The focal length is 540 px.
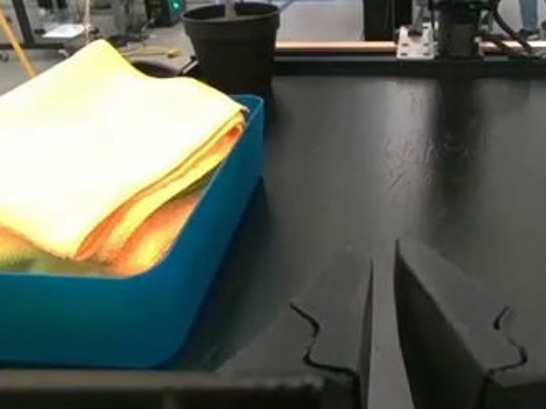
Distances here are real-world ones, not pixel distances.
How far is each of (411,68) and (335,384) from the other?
2.337ft

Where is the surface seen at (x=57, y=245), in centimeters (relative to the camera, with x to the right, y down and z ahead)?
(-11.3, 2.1, 30.2)

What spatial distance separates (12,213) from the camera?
316 mm

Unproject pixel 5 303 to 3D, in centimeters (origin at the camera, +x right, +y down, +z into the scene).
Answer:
(-13.6, 5.0, 29.7)

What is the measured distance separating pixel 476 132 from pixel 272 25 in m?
0.29

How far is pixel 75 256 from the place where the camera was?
305 mm

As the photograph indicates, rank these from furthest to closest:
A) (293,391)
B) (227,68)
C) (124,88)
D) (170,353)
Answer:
1. (227,68)
2. (124,88)
3. (170,353)
4. (293,391)

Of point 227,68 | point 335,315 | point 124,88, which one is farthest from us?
point 227,68

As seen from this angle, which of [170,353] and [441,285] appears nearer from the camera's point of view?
[441,285]

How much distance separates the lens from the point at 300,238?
40.0cm

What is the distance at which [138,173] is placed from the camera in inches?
13.21

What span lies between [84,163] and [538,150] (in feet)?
1.28

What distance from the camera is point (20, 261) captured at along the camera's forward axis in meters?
0.34

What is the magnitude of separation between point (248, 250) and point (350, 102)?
11.68 inches

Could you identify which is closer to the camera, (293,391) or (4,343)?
(293,391)

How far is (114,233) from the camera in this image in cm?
31.7

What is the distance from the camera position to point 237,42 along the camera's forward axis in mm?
646

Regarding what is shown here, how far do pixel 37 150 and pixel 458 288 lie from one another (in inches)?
12.97

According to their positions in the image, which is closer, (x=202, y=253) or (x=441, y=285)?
(x=441, y=285)

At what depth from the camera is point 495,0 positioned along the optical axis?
65.5cm

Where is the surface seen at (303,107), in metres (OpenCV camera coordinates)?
(0.037, -0.114, 0.627)

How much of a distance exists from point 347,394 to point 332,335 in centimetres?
1.6

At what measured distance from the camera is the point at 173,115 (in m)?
0.39
